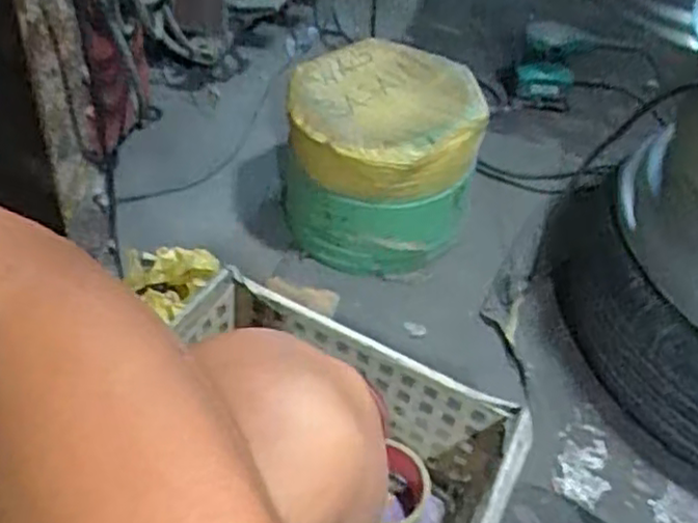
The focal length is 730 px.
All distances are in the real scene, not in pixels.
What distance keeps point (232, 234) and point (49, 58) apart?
681mm

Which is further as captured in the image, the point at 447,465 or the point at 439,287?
the point at 439,287

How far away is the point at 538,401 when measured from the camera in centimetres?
83.2

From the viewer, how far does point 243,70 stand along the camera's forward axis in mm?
1392

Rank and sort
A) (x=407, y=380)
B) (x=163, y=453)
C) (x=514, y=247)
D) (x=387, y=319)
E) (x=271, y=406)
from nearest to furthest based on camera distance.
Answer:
(x=163, y=453) → (x=271, y=406) → (x=407, y=380) → (x=387, y=319) → (x=514, y=247)

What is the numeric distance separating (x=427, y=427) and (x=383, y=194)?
0.298 m

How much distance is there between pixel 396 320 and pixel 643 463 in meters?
0.320

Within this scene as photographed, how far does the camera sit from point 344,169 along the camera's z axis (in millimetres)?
868

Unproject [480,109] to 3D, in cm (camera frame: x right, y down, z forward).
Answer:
(15.5, -18.0, 85.7)

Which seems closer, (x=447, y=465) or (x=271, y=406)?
(x=271, y=406)

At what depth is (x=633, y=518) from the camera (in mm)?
740

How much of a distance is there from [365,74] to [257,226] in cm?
30.3

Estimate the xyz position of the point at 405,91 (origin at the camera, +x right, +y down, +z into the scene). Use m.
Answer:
(0.071, -0.214, 0.916)

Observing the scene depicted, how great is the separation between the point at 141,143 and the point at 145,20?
0.692 ft

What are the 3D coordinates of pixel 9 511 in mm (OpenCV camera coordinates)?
(-99, 73, 212)

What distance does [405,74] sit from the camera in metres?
0.955

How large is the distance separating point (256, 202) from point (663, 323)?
651mm

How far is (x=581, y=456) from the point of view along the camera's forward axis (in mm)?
792

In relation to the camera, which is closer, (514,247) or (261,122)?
(514,247)

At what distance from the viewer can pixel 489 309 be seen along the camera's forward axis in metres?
0.915

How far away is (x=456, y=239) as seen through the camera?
3.202 ft

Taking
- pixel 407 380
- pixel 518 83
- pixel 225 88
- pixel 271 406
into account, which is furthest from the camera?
pixel 225 88

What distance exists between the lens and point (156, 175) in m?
1.139
